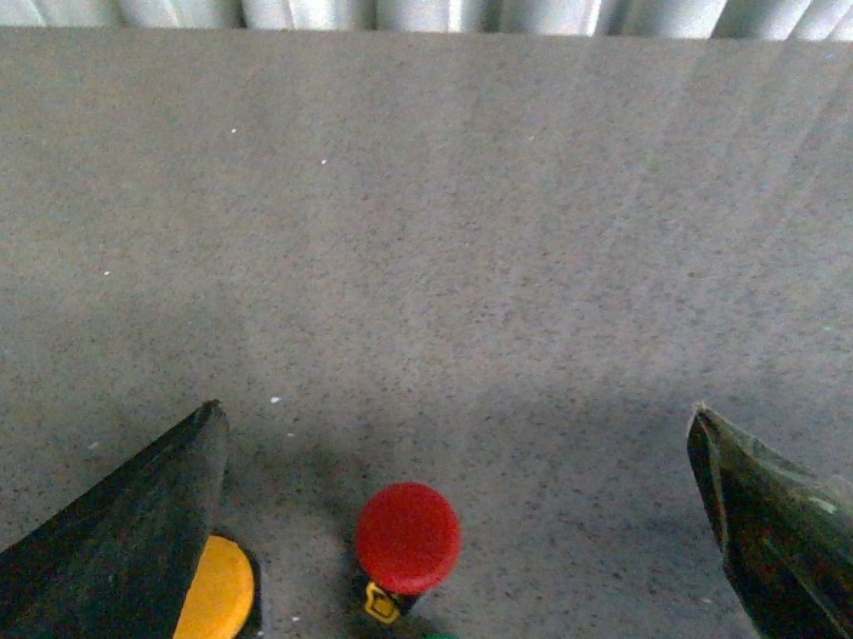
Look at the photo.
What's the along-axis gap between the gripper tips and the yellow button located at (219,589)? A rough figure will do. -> 4 cm.
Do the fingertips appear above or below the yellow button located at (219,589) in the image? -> Above.
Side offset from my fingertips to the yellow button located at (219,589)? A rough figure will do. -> Left: 7 cm.
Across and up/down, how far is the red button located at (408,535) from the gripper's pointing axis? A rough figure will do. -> Left: 1 cm, then down: 10 cm.
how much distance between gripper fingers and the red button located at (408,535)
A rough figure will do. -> 11 cm.
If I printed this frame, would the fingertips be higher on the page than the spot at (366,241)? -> No.
